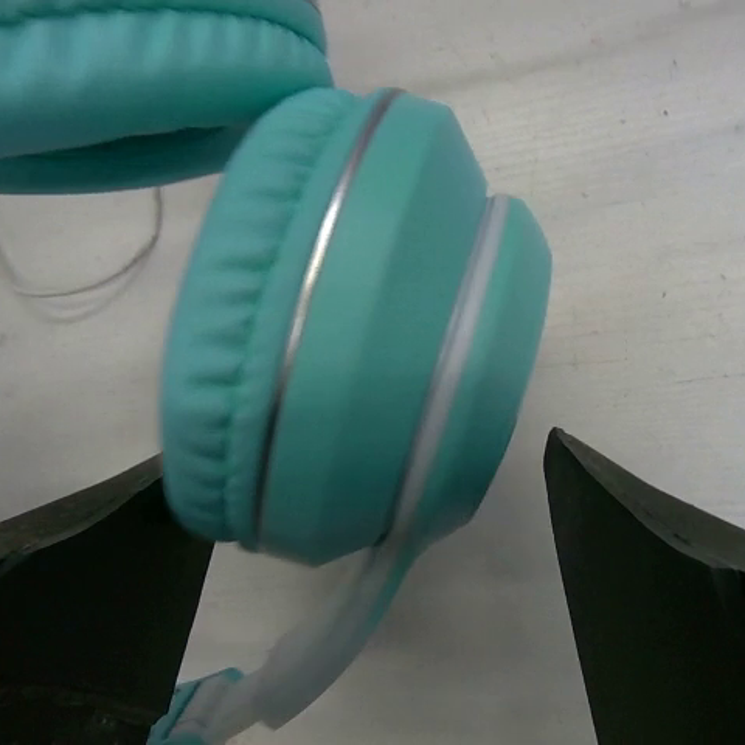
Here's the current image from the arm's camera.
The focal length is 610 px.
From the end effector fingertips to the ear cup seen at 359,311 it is 7 centimeters.
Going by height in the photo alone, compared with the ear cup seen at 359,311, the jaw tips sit lower.
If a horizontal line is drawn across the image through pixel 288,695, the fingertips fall above it.
